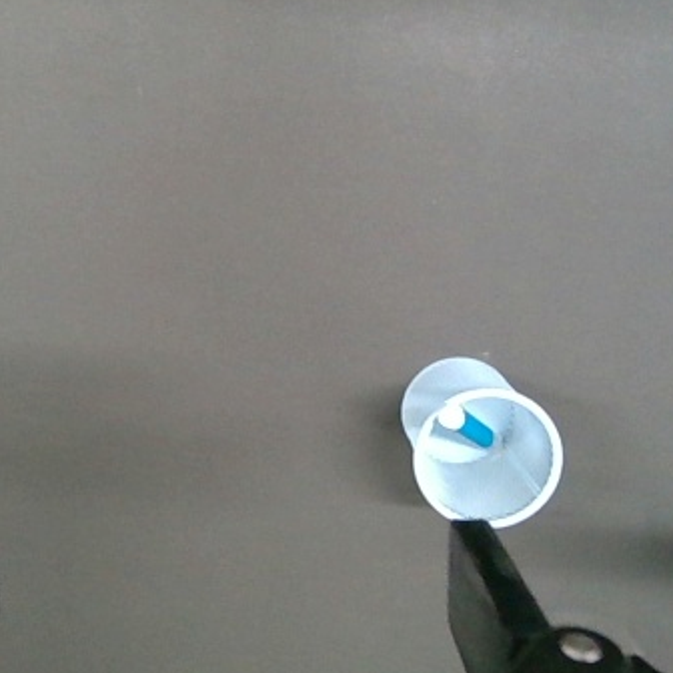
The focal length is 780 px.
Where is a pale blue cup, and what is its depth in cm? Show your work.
Pixel: (513, 481)
Opposite edges: (411, 381), (540, 510)
Span in pixels = √((540 − 411)² + (510 − 381)²) = 182 px
Real span ≈ 12.6 cm
Distance = focal length × real span / span in pixels = 780 × 12.6 / 182 = 54.0 cm
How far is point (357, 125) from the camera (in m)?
0.544
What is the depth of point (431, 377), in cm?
55.9
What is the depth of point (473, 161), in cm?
54.3
